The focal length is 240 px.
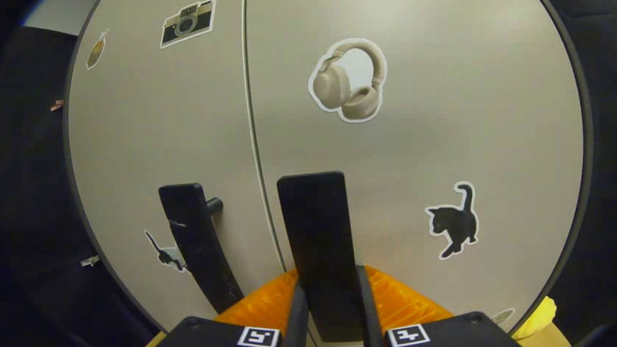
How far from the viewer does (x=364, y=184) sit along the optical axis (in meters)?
0.130

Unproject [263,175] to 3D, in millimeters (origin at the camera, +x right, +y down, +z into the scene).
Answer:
(-27, 1, 137)

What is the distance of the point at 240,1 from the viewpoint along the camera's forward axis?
0.114 m

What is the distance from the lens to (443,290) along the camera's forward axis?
139mm

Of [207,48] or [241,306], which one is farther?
[207,48]

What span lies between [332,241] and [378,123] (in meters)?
0.073

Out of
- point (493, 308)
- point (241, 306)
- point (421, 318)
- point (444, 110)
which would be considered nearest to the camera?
point (421, 318)

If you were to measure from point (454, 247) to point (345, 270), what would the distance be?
8.3 centimetres

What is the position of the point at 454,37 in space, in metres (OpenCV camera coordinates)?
(0.088, -0.095, 0.101)

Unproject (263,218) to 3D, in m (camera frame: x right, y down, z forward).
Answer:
(-0.028, 0.032, 0.143)

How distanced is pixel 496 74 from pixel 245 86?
15.9 cm

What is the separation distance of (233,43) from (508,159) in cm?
19.7

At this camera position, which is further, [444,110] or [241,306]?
[444,110]

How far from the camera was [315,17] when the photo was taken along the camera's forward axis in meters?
0.112

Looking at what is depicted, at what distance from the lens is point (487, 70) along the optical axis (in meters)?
0.102

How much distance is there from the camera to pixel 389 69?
0.113m

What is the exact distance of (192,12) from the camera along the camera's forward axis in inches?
4.72

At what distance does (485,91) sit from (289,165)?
5.17 inches

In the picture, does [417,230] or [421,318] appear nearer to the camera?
[421,318]

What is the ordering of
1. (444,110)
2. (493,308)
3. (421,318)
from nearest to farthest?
1. (421,318)
2. (444,110)
3. (493,308)

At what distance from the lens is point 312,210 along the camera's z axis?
0.101m

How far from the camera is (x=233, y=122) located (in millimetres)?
133

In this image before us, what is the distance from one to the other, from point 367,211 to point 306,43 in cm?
11.7
